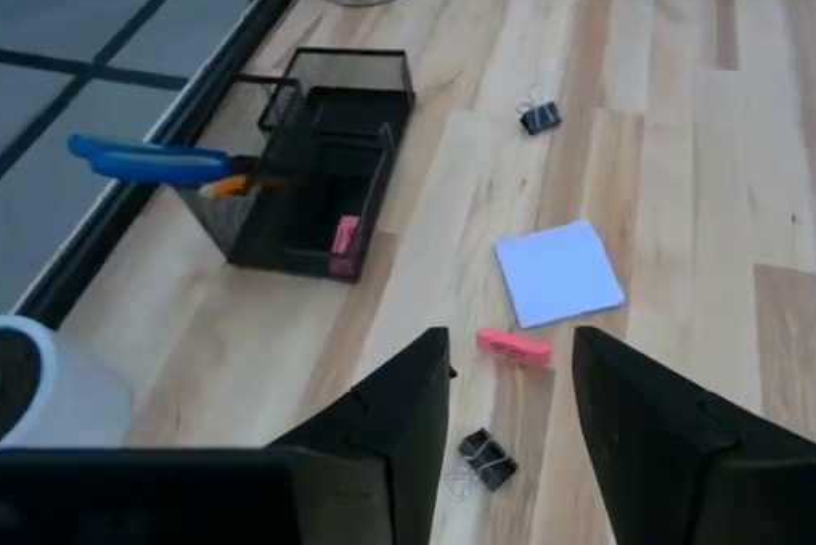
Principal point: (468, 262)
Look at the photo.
Determine where the black binder clip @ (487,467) lies with respect to the gripper's fingertips, reporting x, y, z in cm with camera axes x right, y down, z forward. Answer: (0.2, 10.0, 19.3)
Estimate the blue-handled scissors's position minus the fingertip point, component-wise along the camera axes x right, y down, z forward, in cm. Answer: (-18.2, -7.1, 15.7)
